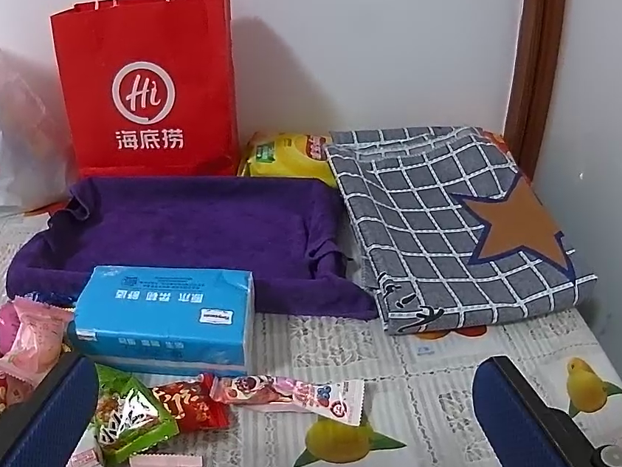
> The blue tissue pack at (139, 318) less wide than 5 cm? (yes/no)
no
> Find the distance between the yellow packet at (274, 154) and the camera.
62.9 cm
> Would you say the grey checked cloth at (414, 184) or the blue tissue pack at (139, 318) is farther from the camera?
the grey checked cloth
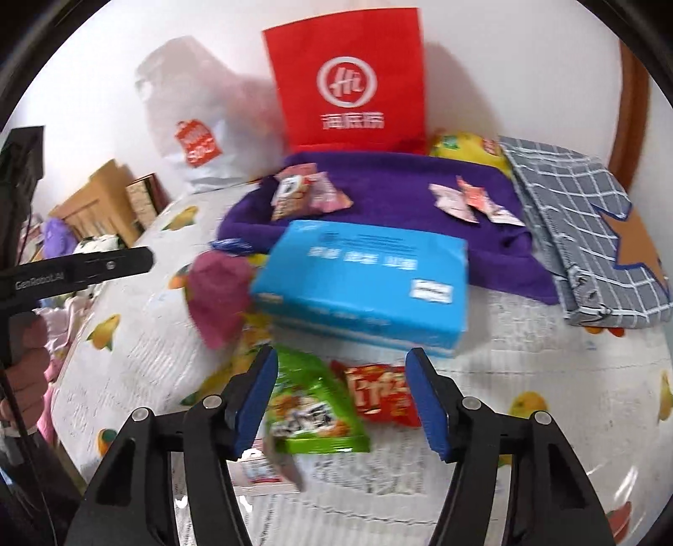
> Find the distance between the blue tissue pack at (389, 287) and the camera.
16.9 cm
